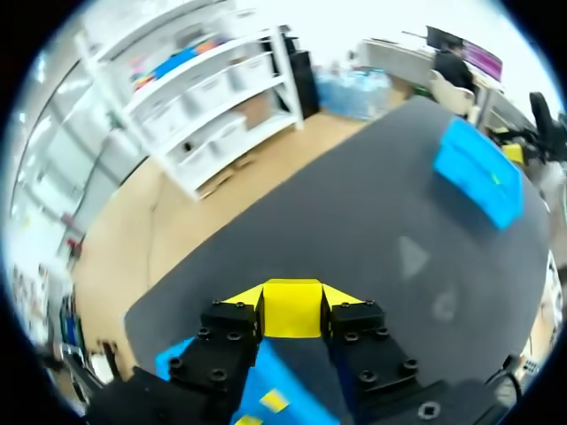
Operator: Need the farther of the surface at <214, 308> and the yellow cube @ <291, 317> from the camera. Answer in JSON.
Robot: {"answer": "yellow cube @ <291, 317>"}
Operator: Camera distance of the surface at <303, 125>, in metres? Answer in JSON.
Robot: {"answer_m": 1.59}
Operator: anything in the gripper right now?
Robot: Yes, it's holding a yellow block between its two black fingers.
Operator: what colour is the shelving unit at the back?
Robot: White
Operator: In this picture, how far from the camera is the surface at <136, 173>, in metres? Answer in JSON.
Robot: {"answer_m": 1.92}
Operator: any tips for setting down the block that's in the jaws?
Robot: Lower it gently until it's supported, then open the jaws slowly so it doesn't tip or bounce.
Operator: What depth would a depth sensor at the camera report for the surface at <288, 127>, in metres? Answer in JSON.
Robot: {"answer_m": 1.62}
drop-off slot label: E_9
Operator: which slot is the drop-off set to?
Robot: The drop-off slot is E_9.
